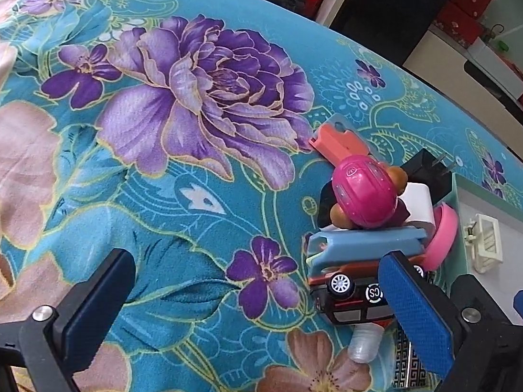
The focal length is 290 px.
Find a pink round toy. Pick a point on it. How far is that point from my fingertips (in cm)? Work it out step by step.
Where the fingertips would meet: pixel (254, 241), depth ≈ 13.1 cm
Pink round toy: pixel (364, 189), depth ≈ 14.2 cm
Ahead = object depth − fingertip depth = 14.2 − 13.1 = 1.1 cm
Right of the fingertips ≈ 5.6 cm
Down from the fingertips ≈ -2.2 cm
Total distance = √(ahead² + right² + down²) = √(1.1² + 5.6² + (-2.2)²) = 6.1 cm
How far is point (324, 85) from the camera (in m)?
0.288
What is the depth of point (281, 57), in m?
0.293
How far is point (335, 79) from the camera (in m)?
0.298
